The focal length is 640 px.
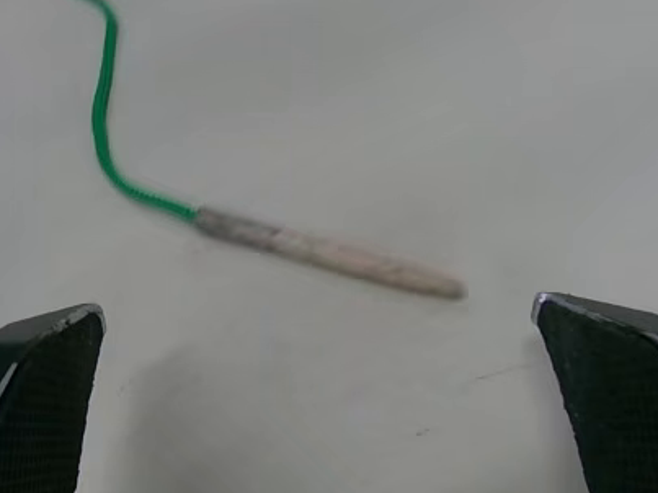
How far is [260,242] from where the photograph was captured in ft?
0.427

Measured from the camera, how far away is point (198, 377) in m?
0.116

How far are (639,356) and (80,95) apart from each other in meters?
0.138

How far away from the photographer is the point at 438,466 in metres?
0.104

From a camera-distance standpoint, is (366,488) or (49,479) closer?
(49,479)

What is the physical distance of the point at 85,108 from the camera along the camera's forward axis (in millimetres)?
157

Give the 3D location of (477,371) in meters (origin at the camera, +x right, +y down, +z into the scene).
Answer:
(0.025, 0.022, 0.113)

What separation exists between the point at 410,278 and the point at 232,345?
0.117 ft

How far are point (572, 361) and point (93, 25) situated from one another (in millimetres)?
149

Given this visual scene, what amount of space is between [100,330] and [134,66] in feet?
0.304

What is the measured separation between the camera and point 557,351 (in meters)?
0.098

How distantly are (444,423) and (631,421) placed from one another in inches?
1.35

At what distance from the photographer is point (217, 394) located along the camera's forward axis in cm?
11.4

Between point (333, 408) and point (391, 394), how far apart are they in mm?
10

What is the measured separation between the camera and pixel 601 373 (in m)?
0.087

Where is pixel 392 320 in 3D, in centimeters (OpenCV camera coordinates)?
(1.1, 1.4, 12.0)

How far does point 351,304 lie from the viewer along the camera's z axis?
122 millimetres

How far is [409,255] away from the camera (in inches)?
4.98

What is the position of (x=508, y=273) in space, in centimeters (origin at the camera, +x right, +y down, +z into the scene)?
(3.3, 0.5, 12.3)

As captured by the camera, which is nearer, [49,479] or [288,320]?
[49,479]
